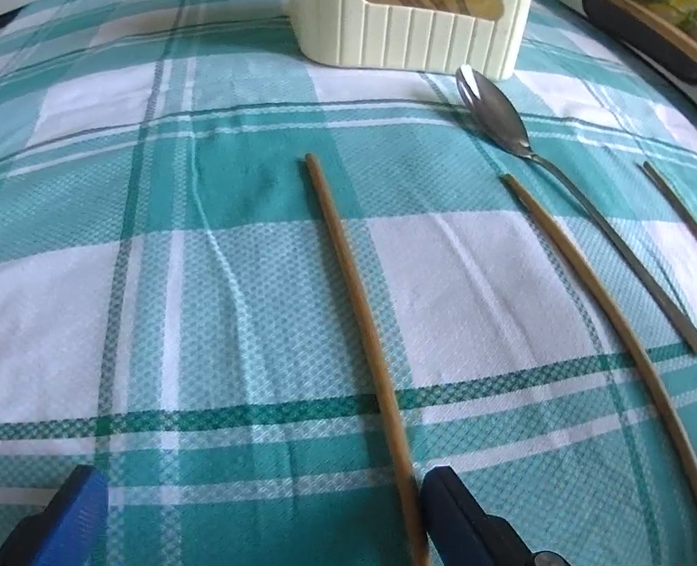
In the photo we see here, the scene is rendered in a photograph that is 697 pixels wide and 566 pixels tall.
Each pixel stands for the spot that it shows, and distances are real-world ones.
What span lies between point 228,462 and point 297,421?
0.077ft

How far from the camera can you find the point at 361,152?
0.213 metres

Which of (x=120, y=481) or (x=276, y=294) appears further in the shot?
(x=276, y=294)

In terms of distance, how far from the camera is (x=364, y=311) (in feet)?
0.492

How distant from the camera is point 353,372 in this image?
0.448ft

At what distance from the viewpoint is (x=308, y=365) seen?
0.447 ft

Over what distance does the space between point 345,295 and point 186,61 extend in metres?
0.229

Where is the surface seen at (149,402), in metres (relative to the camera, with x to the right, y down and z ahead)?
(-0.060, 0.035, 0.120)

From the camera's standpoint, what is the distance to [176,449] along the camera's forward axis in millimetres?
113

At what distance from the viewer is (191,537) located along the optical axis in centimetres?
9.8

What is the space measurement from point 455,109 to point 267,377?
207 millimetres

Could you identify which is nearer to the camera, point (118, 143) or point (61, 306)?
point (61, 306)

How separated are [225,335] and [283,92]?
0.556ft

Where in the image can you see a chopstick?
(372, 365)

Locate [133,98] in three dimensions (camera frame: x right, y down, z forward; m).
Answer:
(-0.127, -0.122, 0.237)

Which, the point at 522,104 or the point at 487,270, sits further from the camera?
the point at 522,104

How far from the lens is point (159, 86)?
246 mm

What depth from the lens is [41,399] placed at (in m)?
0.115
